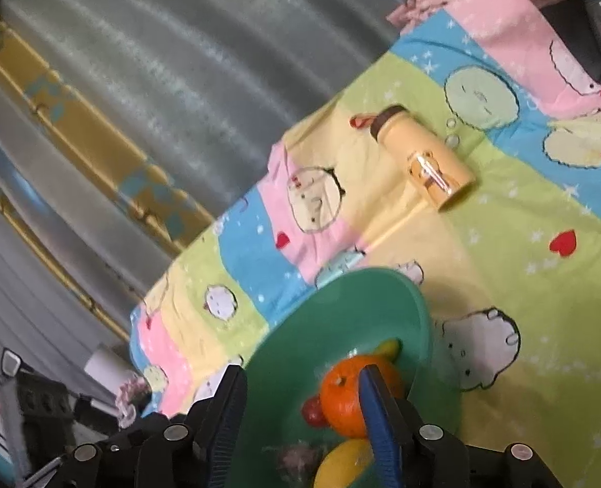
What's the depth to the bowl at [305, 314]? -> Somewhere near 29.0 cm.
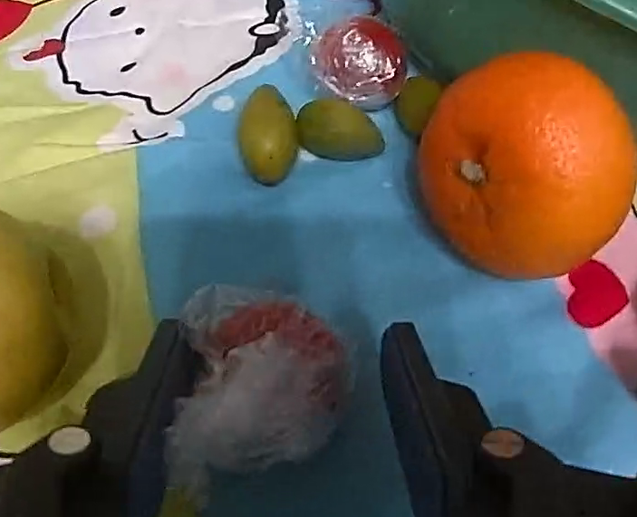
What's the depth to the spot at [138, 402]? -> Somewhere near 8.9 cm.
